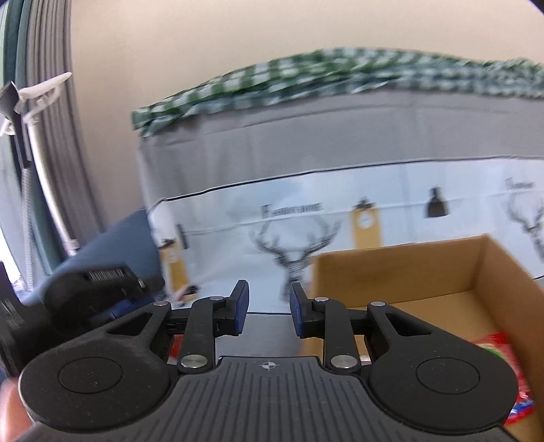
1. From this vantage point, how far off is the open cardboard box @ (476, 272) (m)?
0.305 m
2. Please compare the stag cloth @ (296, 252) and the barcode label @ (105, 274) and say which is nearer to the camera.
The barcode label
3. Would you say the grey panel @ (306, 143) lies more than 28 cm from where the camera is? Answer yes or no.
Yes
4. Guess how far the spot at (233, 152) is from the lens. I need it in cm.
54.3 cm
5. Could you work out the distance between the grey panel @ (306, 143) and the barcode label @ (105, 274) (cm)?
45.8 cm
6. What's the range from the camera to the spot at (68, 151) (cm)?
68.5 cm
